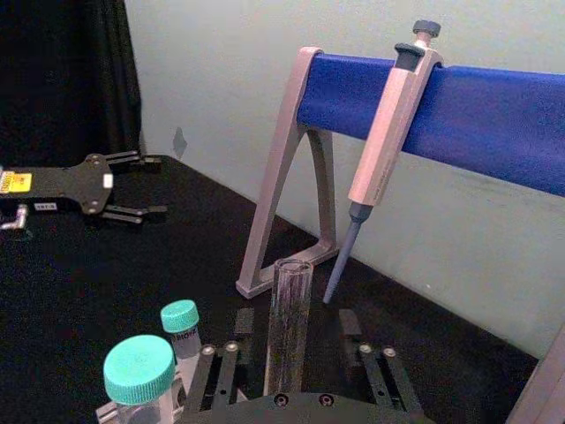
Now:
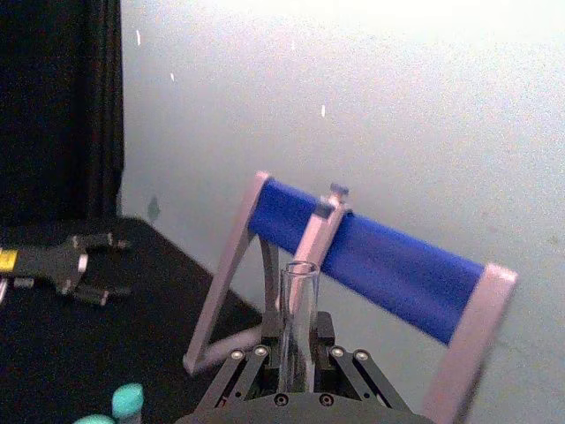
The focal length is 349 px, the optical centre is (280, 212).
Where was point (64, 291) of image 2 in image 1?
[91, 212]
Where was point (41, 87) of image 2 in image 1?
[36, 13]
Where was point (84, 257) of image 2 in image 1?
[108, 175]
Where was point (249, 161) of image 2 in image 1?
[282, 57]
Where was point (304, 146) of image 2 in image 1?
[352, 19]
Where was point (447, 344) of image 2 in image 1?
out of view
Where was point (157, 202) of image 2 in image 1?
[182, 134]
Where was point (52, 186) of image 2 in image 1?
[71, 129]
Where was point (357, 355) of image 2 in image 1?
on the gripper
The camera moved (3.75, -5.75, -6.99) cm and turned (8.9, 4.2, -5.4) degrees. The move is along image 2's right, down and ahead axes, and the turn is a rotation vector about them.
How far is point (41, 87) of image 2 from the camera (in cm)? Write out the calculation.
In image 1: (36, 13)
Lens distortion: small
Without the rotation = (36, 13) rotated by (-8.9, -4.2, 5.4) degrees = (35, 49)
Disparity in y = 49 - 87 = -38 px
Pixels from centre = 49 - 212 = -163 px
Depth = (focal length * move down - pixels from centre * move ahead) / disparity = (349 * (-5.75) - (-163) * (-6.99)) / (-38) = (-2006.75 - 1139.37) / (-38) = -3146.12 / (-38) = 82.8 cm
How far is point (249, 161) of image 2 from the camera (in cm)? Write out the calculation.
In image 1: (282, 57)
Lens distortion: small
Without the rotation = (282, 57) rotated by (-8.9, -4.2, 5.4) degrees = (268, 118)
Disparity in y = 118 - 161 = -43 px
Pixels from centre = 118 - 212 = -94 px
Depth = (focal length * move down - pixels from centre * move ahead) / disparity = (349 * (-5.75) - (-94) * (-6.99)) / (-43) = (-2006.75 - 657.06) / (-43) = -2663.81 / (-43) = 61.9 cm
